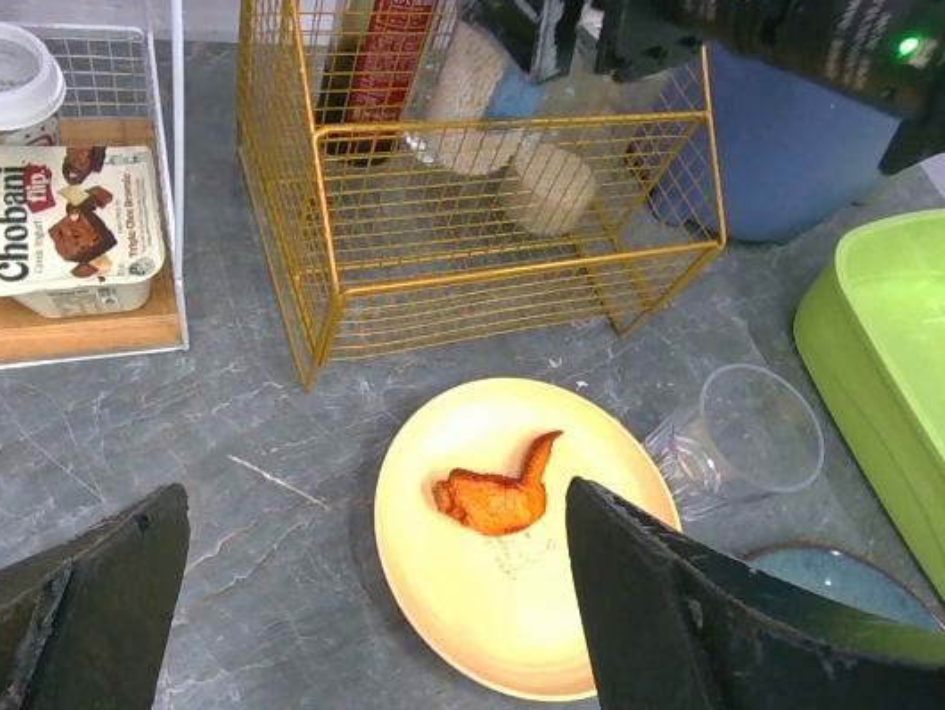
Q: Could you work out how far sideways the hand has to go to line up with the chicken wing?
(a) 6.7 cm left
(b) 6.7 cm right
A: (b)
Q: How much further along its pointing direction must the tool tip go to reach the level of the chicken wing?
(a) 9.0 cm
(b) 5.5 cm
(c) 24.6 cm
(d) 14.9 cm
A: (d)
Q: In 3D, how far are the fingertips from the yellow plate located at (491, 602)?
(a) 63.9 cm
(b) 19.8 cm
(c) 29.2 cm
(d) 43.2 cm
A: (c)
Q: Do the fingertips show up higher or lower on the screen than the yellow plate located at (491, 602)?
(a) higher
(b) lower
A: (a)
